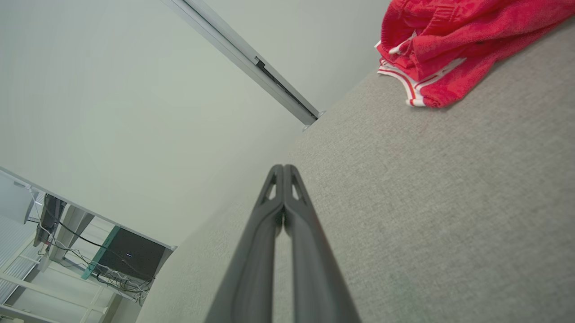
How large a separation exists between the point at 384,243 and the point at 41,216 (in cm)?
158.7

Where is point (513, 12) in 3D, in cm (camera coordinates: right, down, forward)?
(18.1, -11.7, 16.3)

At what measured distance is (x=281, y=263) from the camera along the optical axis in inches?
9.72

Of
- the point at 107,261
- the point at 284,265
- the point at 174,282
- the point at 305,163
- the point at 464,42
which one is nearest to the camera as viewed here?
the point at 464,42

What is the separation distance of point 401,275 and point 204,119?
2.350ft

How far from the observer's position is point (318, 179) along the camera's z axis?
0.287m

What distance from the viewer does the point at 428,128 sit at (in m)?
0.206

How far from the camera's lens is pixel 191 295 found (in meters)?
0.365

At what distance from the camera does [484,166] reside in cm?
15.2

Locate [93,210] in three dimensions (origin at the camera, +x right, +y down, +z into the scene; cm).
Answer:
(-90.1, 24.0, 99.5)

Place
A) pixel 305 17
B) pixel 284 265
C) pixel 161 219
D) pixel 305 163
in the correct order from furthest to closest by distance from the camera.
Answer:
pixel 161 219 → pixel 305 17 → pixel 305 163 → pixel 284 265

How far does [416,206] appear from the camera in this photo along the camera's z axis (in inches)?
6.77

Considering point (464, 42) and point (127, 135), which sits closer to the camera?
point (464, 42)

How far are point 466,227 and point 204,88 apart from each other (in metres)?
0.701

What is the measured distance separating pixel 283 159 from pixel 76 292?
112.17 inches

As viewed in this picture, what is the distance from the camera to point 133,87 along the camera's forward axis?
2.207ft

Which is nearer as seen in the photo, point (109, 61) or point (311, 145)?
point (311, 145)

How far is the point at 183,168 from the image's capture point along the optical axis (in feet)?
2.802

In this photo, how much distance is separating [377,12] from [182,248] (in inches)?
31.94

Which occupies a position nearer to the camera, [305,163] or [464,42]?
[464,42]

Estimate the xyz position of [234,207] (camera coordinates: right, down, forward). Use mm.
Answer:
(-112, 104, 470)

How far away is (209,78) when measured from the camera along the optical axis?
0.657 m

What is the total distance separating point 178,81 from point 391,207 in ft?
2.268
